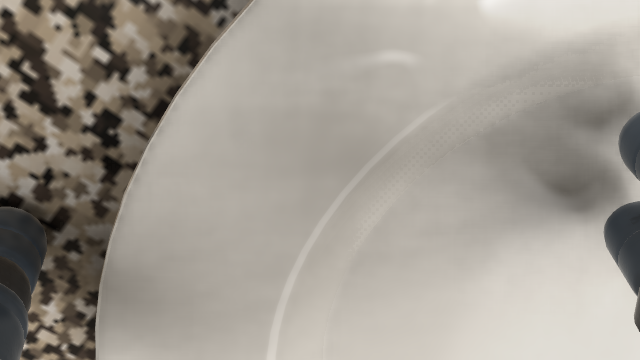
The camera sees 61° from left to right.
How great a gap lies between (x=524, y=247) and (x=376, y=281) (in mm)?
40

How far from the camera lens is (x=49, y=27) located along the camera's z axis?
0.117m

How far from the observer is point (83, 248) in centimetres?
14.1

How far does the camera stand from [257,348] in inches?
5.52

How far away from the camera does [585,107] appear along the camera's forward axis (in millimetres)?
129

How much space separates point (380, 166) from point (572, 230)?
0.198ft

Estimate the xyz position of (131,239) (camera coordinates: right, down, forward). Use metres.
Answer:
(-0.041, 0.013, 0.120)

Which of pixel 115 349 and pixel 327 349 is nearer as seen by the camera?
pixel 115 349

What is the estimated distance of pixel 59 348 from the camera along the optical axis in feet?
0.505

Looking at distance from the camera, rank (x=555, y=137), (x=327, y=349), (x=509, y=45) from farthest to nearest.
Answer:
(x=327, y=349), (x=555, y=137), (x=509, y=45)

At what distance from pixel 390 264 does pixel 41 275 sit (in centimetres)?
9.1

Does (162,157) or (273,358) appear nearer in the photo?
(162,157)

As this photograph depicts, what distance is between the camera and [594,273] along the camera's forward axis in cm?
15.2

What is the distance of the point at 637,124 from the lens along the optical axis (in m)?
0.113

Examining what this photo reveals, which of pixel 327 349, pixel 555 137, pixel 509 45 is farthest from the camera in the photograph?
pixel 327 349

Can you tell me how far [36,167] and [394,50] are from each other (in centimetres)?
8.8

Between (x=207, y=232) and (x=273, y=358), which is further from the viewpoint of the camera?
(x=273, y=358)

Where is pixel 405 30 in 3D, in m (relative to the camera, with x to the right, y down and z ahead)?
(0.017, -0.029, 0.107)

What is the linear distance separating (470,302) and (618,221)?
0.151 ft

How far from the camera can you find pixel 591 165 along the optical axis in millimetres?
137

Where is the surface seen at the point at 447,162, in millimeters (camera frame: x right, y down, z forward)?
(31, -4, 132)

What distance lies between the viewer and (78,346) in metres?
0.154
